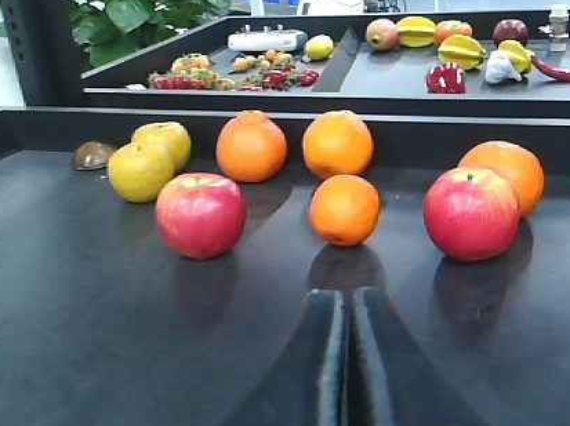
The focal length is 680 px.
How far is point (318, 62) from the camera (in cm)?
156.9
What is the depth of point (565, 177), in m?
0.88
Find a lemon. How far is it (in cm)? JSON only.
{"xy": [141, 167], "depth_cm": 86.6}
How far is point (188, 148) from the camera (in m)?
0.97
